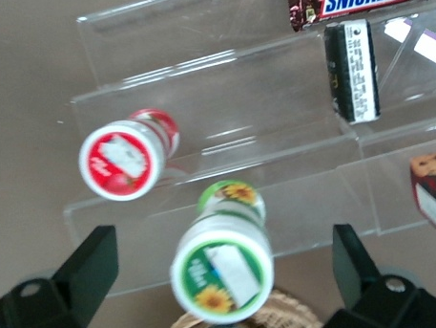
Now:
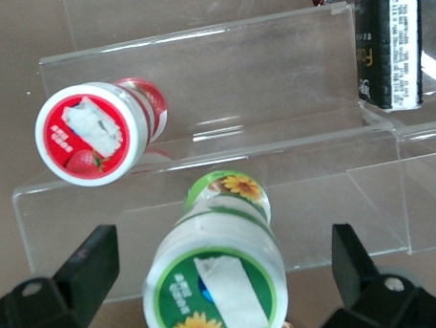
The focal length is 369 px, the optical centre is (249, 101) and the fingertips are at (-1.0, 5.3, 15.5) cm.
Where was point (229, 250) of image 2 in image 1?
[228, 241]
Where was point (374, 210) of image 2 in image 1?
[348, 202]
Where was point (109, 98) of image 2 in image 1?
[133, 134]
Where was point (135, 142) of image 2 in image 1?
[156, 164]
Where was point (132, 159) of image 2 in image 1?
[155, 177]
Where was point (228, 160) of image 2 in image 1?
[229, 171]
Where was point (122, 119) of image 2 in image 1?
[145, 148]
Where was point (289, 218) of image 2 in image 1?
[280, 213]
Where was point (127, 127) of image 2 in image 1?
[149, 154]
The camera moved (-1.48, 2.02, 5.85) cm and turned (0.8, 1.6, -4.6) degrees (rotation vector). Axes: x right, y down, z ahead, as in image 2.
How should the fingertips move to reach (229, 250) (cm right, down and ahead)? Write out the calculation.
Match in image 1: (228, 241)
Lens distortion: small
Corrected for the turn = (228, 241) rotated by (-0.8, -1.6, 4.6) degrees = (206, 245)
Disparity in x = 206 - 229 = -23 px
Pixels from centre = 206 - 249 = -43 px
Depth = (focal length * move right - pixels from centre * move ahead) / disparity = (369 * (-1.48) - (-43) * 5.85) / (-23) = (-546.12 - (-251.55)) / (-23) = -294.57 / (-23) = 12.8 cm
Right of the camera = (x - centre x) * depth / focal length = (229 - 249) * 12.8 / 369 = -0.7 cm
Down from the camera = (y - centre y) * depth / focal length = (250 - 101) * 12.8 / 369 = 5.2 cm
From the fingertips = (right, down, depth) - fingertips = (-0.7, 5.2, 12.8) - (-1.0, 5.3, 15.5) = (0.3, -0.1, -2.7) cm
Between the fingers? maybe
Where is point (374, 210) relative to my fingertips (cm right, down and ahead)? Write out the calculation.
Match in image 1: (348, 202)
Lens distortion: small
Corrected for the turn = (348, 202) rotated by (-0.8, -1.6, 4.6) degrees = (329, 214)
Disparity in x = 329 - 374 = -45 px
Pixels from centre = 329 - 249 = 80 px
Depth = (focal length * move right - pixels from centre * move ahead) / disparity = (369 * (-1.48) - 80 * 5.85) / (-45) = (-546.12 - 468) / (-45) = -1014.12 / (-45) = 22.5 cm
Right of the camera = (x - centre x) * depth / focal length = (374 - 249) * 22.5 / 369 = 7.6 cm
Down from the camera = (y - centre y) * depth / focal length = (210 - 101) * 22.5 / 369 = 6.6 cm
From the fingertips = (right, down, depth) - fingertips = (7.6, 6.6, 22.5) - (-1.0, 5.3, 15.5) = (8.6, 1.3, 7.0) cm
Between the fingers? no
